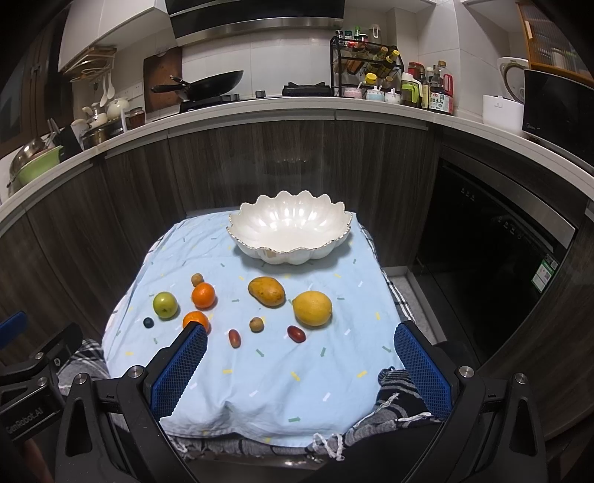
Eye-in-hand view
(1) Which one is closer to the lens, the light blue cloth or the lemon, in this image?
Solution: The light blue cloth.
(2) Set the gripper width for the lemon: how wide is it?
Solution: 59 millimetres.
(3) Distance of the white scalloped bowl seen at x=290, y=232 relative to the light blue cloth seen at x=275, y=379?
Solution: 380 millimetres.
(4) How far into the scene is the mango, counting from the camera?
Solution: 381 millimetres.
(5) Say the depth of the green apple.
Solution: 346 millimetres.
